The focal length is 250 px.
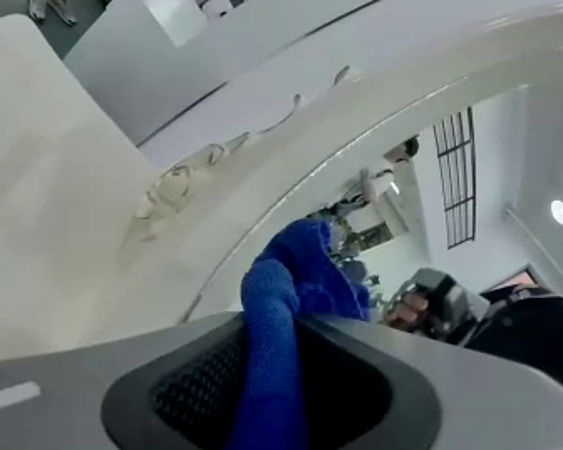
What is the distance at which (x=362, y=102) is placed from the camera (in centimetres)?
19.8

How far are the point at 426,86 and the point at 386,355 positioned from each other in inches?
8.58

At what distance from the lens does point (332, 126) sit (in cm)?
20.1

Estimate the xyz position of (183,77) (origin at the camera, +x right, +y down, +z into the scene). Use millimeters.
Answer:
(-444, -650, 964)

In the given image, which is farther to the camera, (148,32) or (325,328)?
(148,32)

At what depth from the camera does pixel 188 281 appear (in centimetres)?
18.6

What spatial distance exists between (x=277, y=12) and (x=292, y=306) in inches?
43.29

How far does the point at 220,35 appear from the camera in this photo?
2.758 ft

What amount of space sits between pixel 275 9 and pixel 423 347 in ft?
3.70

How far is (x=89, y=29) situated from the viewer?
0.72m

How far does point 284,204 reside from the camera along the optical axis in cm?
20.0

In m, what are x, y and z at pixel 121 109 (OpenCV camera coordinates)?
(-0.805, -0.554, 1.044)

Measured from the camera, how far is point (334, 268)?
0.11 meters

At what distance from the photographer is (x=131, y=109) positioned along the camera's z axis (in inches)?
41.42

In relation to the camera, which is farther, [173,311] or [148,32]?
[148,32]

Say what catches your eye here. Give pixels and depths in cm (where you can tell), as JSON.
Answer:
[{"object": "cloth", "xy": [280, 370], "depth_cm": 8.9}, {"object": "mirror", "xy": [528, 203]}]

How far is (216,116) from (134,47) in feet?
1.62

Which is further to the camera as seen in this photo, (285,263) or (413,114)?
(413,114)
